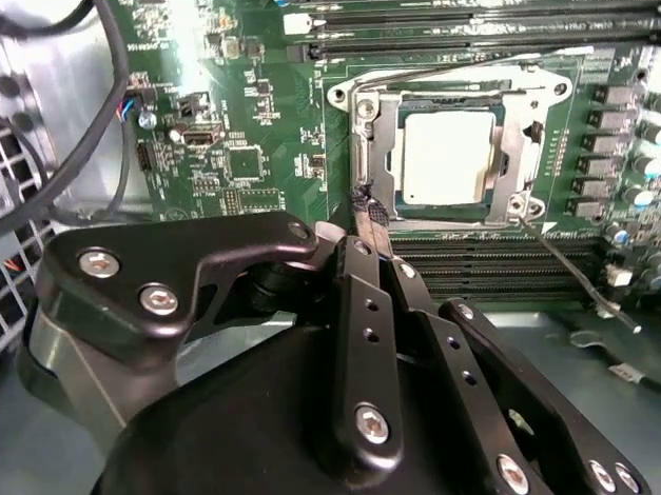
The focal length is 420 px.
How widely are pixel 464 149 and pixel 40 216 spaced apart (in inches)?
8.40

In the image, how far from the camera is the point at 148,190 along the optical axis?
0.21 meters

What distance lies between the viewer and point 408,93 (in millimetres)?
176

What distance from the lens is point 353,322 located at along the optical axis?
0.09 m

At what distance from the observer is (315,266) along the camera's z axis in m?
0.11

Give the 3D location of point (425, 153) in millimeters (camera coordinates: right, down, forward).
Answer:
(42, -42, 184)

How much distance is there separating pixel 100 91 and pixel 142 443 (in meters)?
0.20

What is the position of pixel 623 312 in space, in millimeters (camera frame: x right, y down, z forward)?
(162, 36, 230)

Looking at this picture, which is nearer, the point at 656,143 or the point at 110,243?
the point at 110,243

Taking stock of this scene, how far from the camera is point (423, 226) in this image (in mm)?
209

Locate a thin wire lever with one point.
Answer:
[590,290]

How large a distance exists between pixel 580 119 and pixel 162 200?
19.9 centimetres

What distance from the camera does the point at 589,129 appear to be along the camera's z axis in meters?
0.18

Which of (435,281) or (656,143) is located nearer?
(656,143)

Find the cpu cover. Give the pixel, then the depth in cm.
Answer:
[374,161], 18.8 cm

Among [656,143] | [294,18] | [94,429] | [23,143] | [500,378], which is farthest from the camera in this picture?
[23,143]

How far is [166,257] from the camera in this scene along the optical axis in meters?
0.08

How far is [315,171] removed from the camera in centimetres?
19.8

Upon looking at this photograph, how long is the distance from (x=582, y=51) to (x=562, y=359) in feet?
0.47
